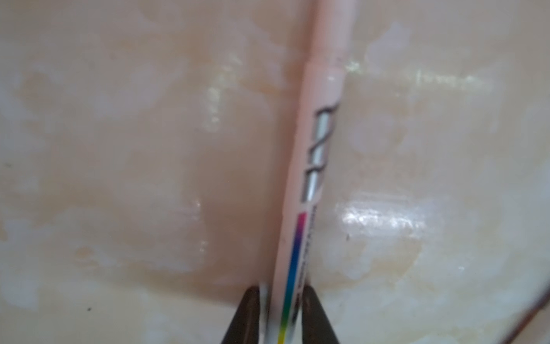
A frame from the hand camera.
What distance is pixel (x=123, y=314) from the camera at?
(A) 0.064 m
(B) 0.161 m
(C) 0.102 m
(D) 0.041 m
(C) 0.102 m

Give me the range from the camera to pixel (x=17, y=97).
(A) 0.017 m
(B) 0.136 m
(C) 0.035 m
(D) 0.069 m
(D) 0.069 m

Depth to pixel (x=1, y=98), please.
(A) 0.034 m
(B) 0.069 m
(B) 0.069 m

pixel (x=543, y=38) further than 0.03 m from cam
(A) No
(B) Yes
(B) Yes

So how far is pixel (x=322, y=45) from pixel (x=17, y=97)?
(A) 0.175 m
(B) 0.081 m
(B) 0.081 m

What's the distance from my viewpoint to pixel (x=322, y=45)?
(A) 0.032 m
(B) 0.061 m
(B) 0.061 m

Please tell me the depth of pixel (x=236, y=236) as seen from the camera.
(A) 0.087 m
(B) 0.166 m
(A) 0.087 m

Checking: how far is pixel (x=218, y=197) from my camera right now?
(A) 0.050 m
(B) 0.082 m
(B) 0.082 m

